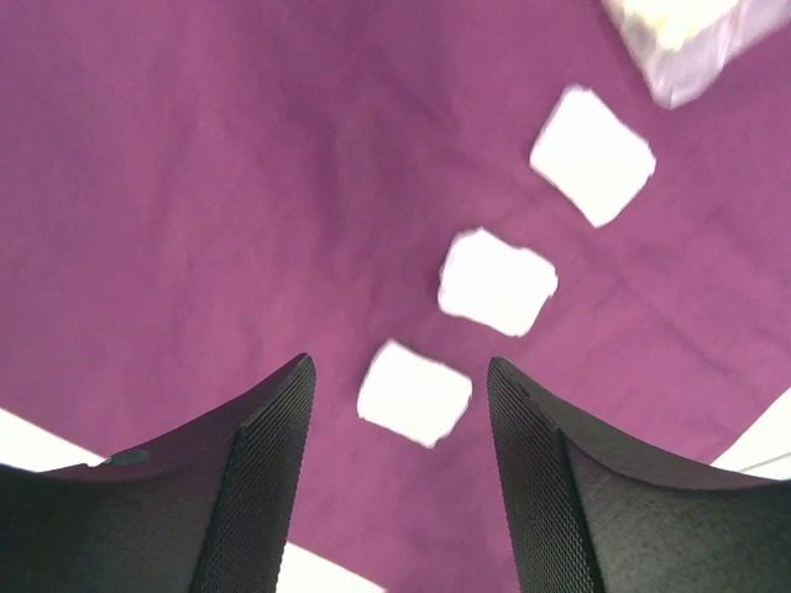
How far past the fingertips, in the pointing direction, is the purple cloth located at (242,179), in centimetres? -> About 14.8 centimeters
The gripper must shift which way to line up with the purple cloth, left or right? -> Left
